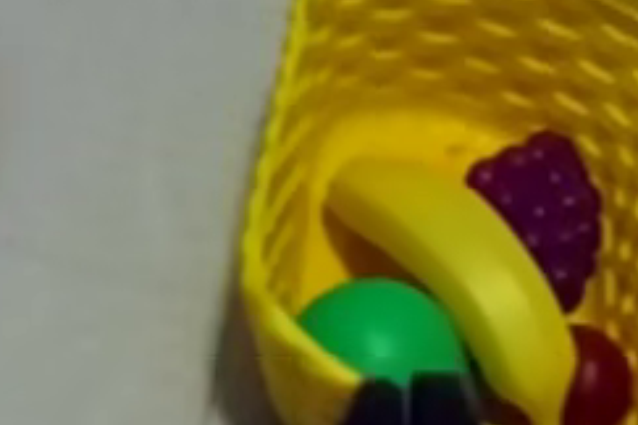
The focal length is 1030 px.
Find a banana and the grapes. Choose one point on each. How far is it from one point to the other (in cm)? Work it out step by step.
Banana: at (455, 250), depth: about 34.8 cm
Grapes: at (542, 198), depth: about 40.2 cm
Gap across the image: about 3.8 cm
Depth gap = 40.2 - 34.8 = 5.4 cm
Total distance = sqrt(gap across the image^2 + depth gap^2) = sqrt(3.8^2 + 5.4^2) = 6.6 cm
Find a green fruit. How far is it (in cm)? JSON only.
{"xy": [379, 334], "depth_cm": 32.3}
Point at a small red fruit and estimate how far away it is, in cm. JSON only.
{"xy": [597, 384], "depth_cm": 36.5}
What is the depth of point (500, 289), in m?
0.340
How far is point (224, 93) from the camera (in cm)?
44.7
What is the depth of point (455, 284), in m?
0.344
